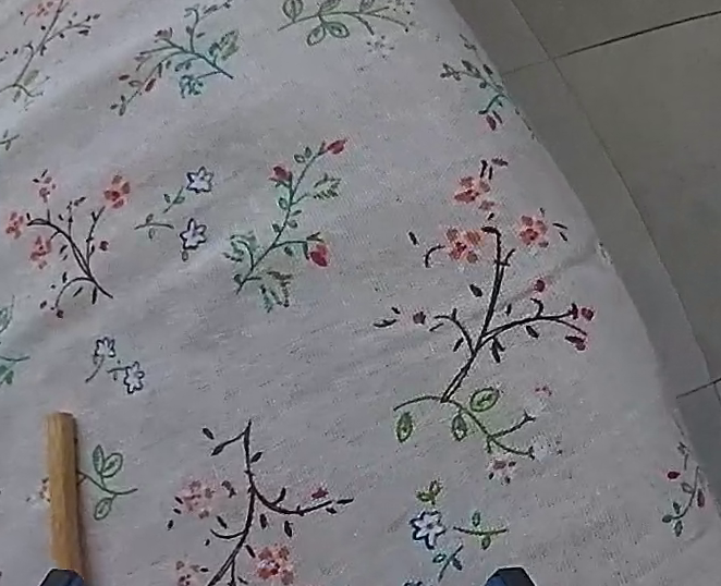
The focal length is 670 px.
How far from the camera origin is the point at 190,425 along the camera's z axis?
0.606 feet

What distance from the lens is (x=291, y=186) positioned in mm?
198

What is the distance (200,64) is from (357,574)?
0.171 meters

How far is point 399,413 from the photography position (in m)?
0.173

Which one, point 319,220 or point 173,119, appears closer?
point 319,220

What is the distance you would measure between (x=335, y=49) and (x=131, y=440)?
0.138 metres

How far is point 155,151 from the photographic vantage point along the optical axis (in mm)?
212

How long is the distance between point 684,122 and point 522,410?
45.1 centimetres

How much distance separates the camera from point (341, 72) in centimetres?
20.3

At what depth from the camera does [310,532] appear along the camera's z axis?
170mm

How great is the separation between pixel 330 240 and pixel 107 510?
0.344 ft

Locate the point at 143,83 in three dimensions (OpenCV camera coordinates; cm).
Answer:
(-7.5, -7.7, 22.3)

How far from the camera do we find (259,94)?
208 millimetres

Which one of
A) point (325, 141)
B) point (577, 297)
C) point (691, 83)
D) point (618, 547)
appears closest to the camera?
point (618, 547)

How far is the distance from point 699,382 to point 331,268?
376mm

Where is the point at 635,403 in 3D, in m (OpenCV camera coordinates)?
(0.072, 0.026, 0.162)

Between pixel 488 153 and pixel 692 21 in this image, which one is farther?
pixel 692 21

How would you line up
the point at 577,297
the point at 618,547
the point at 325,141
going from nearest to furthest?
the point at 618,547
the point at 577,297
the point at 325,141

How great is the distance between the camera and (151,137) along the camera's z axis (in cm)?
21.4

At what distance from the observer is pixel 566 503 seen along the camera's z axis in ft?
0.513

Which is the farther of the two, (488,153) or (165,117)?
(165,117)

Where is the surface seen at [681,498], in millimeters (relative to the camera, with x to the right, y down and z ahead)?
(84, 49, 153)

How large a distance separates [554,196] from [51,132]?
0.177m
